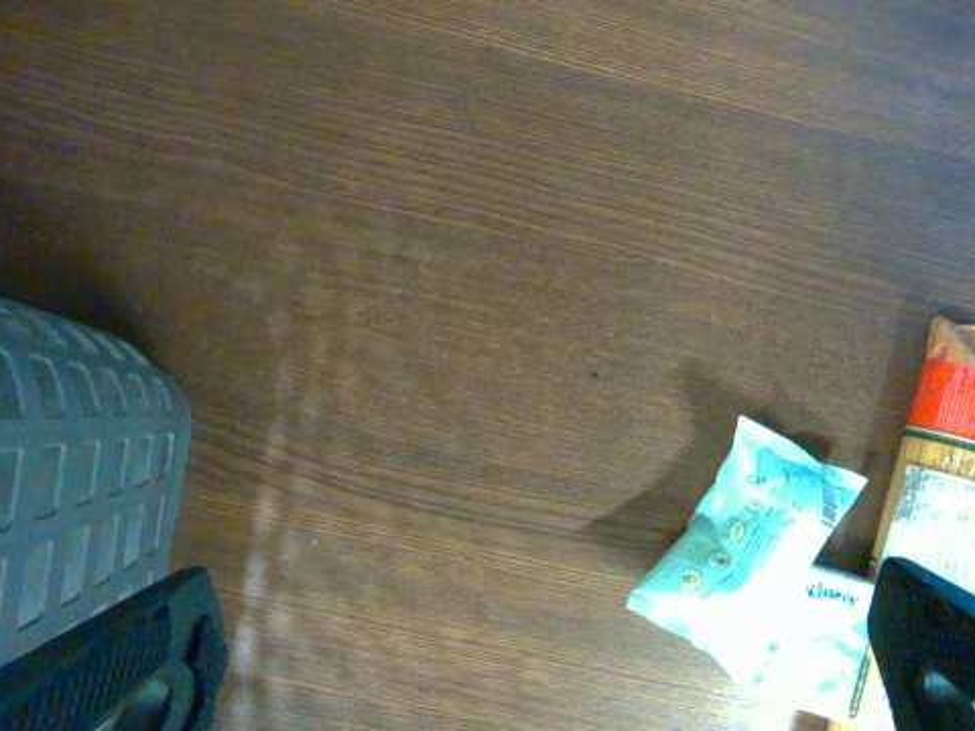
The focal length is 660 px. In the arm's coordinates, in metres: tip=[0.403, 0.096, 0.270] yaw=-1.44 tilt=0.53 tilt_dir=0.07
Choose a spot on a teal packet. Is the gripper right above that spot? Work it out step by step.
Teal packet: pixel (722, 587)
Where the gripper would land: (530, 462)
Gap right in the picture ≈ 0.098 m
Gap up in the picture ≈ -0.060 m
Picture right, in the arm's axes = (cos(yaw), sin(yaw)) = (cos(-1.44), sin(-1.44)) = (0.130, -0.991)
Picture up, in the arm's axes = (-sin(yaw), cos(yaw)) = (0.991, 0.130)
Move = gap right × picture right + gap up × picture up = 0.098 × (0.130, -0.991) + (-0.060) × (0.991, 0.130) = (-0.047, -0.105) m
Target = tip + move = (0.403, 0.096) + (-0.047, -0.105) = (0.356, -0.009) m
Distance to move = √((-0.047)² + (-0.105)²) = 0.115 m
Lined up (within 0.02 m)? 0.115 ≥ 0.02, so no
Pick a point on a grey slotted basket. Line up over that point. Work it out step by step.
Grey slotted basket: pixel (45, 423)
Where the gripper would land: (530, 462)
Gap right in the picture ≈ -0.169 m
Gap up in the picture ≈ 0.021 m
Picture right, in the arm's axes = (cos(yaw), sin(yaw)) = (cos(-1.44), sin(-1.44)) = (0.130, -0.991)
Picture up, in the arm's axes = (-sin(yaw), cos(yaw)) = (0.991, 0.130)
Move = gap right × picture right + gap up × picture up = -0.169 × (0.130, -0.991) + 0.021 × (0.991, 0.130) = (-0.001, 0.170) m
Target = tip + move = (0.403, 0.096) + (-0.001, 0.170) = (0.402, 0.266) m
Distance to move = √((-0.001)² + 0.170²) = 0.170 m
Lined up before the move (within 0.02 m)? 0.170 ≥ 0.02, so no
